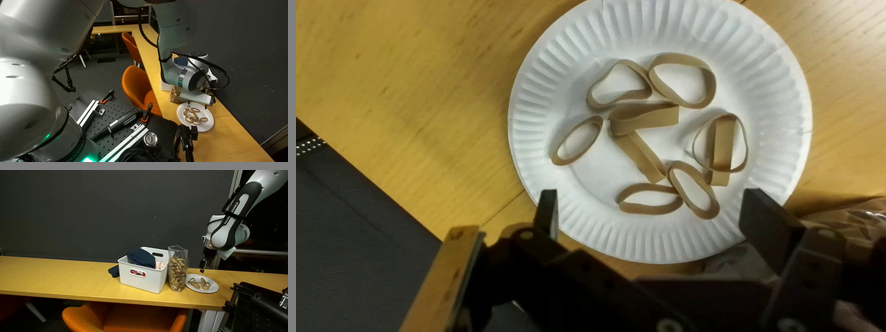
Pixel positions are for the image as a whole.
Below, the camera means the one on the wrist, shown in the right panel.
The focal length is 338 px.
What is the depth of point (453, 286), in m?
0.09
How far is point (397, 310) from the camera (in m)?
0.35
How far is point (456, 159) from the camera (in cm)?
32.7
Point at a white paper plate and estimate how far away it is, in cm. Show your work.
Location: (545, 69)
Opposite edges: (508, 132), (811, 132)
Size in the image = 811 - 508 = 303 px
Real size ≈ 22.9 cm
Depth = focal length × real size / size in the image = 338 × 22.9 / 303 = 25.5 cm
